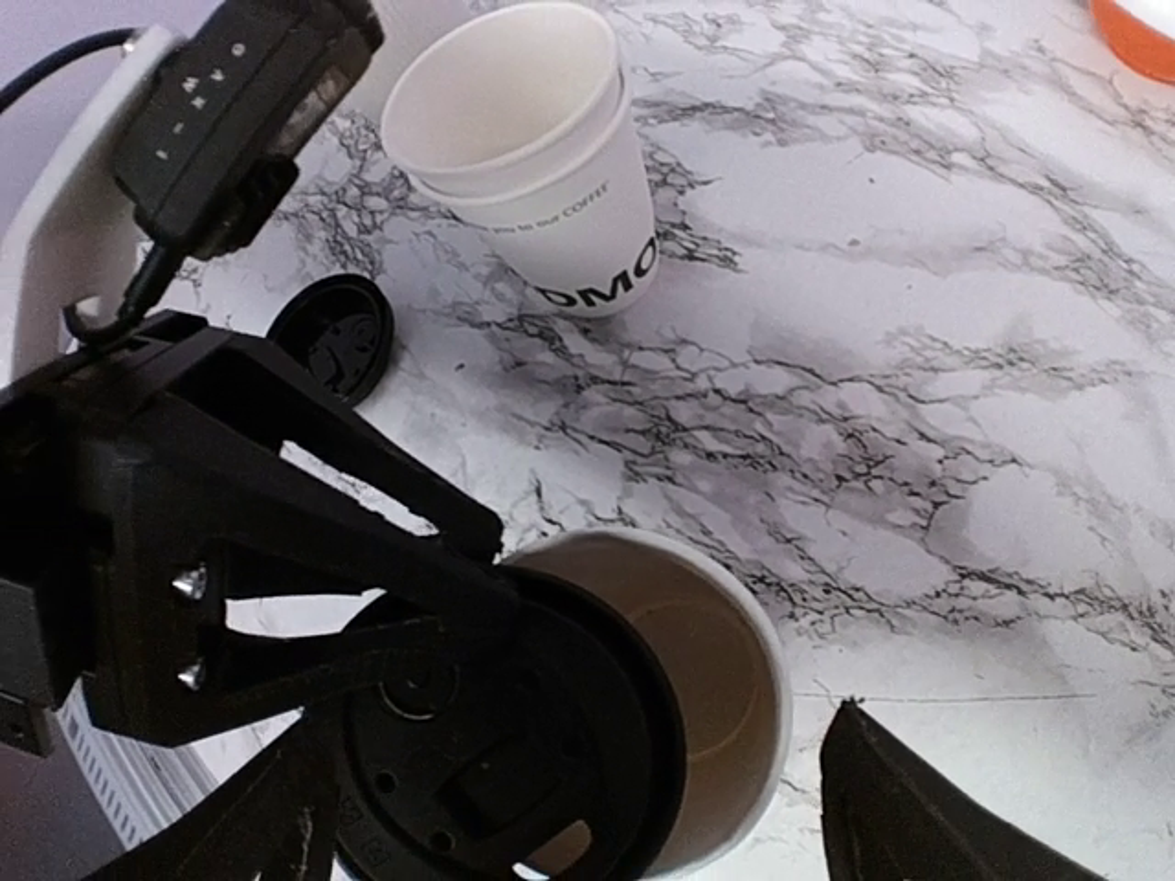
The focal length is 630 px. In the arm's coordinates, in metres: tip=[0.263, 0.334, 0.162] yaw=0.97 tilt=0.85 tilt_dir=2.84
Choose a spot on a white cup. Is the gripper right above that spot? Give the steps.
White cup: pixel (704, 624)
Spot straight below the gripper: (615, 738)
Gap right in the image ≈ 0.015 m
Gap up in the image ≈ 0.022 m
Image right, in the arm's axes = (cos(yaw), sin(yaw)) = (cos(0.97), sin(0.97)) = (0.565, 0.825)
Image up, in the arm's axes = (-sin(yaw), cos(yaw)) = (-0.825, 0.565)
Move = gap right × image right + gap up × image up = 0.015 × (0.565, 0.825) + 0.022 × (-0.825, 0.565) = (-0.010, 0.025) m
New position = tip + move = (0.263, 0.334) + (-0.010, 0.025) = (0.253, 0.359) m
Distance to move = √((-0.010)² + 0.025²) = 0.027 m
Lined up (within 0.02 m)? 0.027 ≥ 0.02, so no
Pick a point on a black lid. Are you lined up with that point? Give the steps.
Black lid: pixel (336, 329)
Spot straight below the gripper: (615, 738)
Gap right in the image ≈ -0.192 m
Gap up in the image ≈ 0.193 m
Image right, in the arm's axes = (cos(yaw), sin(yaw)) = (cos(0.97), sin(0.97)) = (0.565, 0.825)
Image up, in the arm's axes = (-sin(yaw), cos(yaw)) = (-0.825, 0.565)
Move = gap right × image right + gap up × image up = -0.192 × (0.565, 0.825) + 0.193 × (-0.825, 0.565) = (-0.268, -0.049) m
New position = tip + move = (0.263, 0.334) + (-0.268, -0.049) = (-0.005, 0.285) m
Distance to move = √((-0.268)² + (-0.049)²) = 0.272 m
Lined up (within 0.02 m)? 0.272 ≥ 0.02, so no
